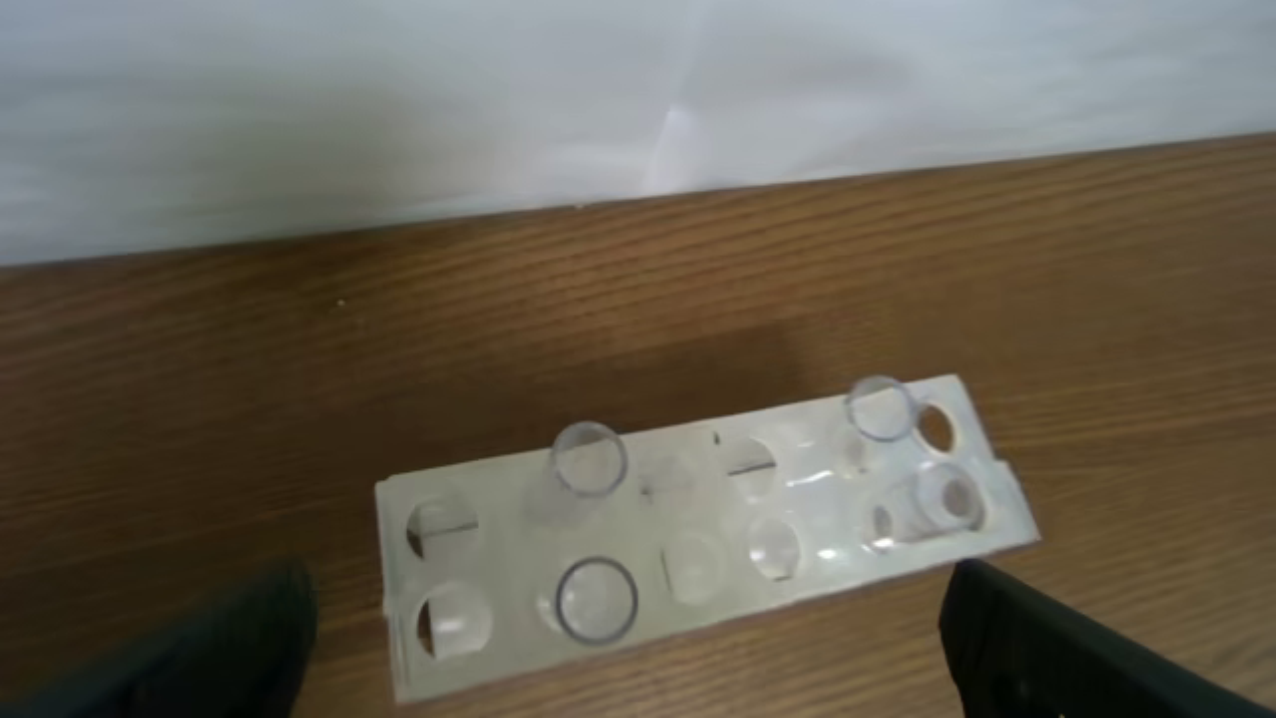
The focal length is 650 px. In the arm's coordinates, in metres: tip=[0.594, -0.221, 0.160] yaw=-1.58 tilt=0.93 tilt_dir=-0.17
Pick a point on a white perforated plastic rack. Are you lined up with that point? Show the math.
White perforated plastic rack: pixel (579, 549)
Where the gripper would land if lowered straight down: (581, 625)
Offset right in the image ≈ -0.001 m
Offset up in the image ≈ 0.019 m
Image right, in the arm's axes = (cos(yaw), sin(yaw)) = (cos(-1.58), sin(-1.58)) = (-0.009, -1.000)
Image up, in the arm's axes = (-sin(yaw), cos(yaw)) = (1.000, -0.009)
Move = offset right * image right + offset up * image up = -0.001 * (-0.009, -1.000) + 0.019 * (1.000, -0.009) = (0.019, 0.001) m
Goal = tip + move = (0.594, -0.221) + (0.019, 0.001) = (0.613, -0.220) m
Length of the move = sqrt(0.019^2 + 0.001^2) = 0.019 m
Lined up (within 0.02 m)? 0.019 < 0.02, so yes
